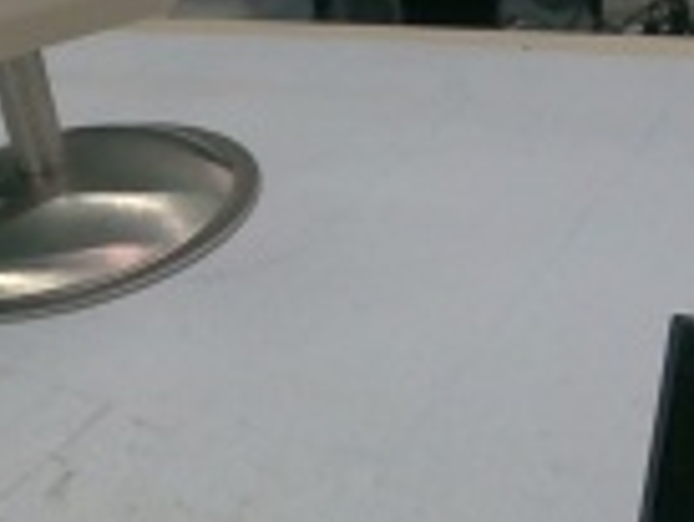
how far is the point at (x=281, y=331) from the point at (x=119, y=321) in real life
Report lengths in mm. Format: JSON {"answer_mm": 50}
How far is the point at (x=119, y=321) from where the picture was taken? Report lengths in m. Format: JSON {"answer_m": 0.318}
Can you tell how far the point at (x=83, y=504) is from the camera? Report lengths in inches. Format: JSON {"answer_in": 9.8}
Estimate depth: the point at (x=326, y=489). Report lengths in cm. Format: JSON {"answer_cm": 24.7}
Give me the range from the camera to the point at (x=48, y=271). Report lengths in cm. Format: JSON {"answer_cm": 33.9}
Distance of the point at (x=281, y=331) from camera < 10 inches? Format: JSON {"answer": false}
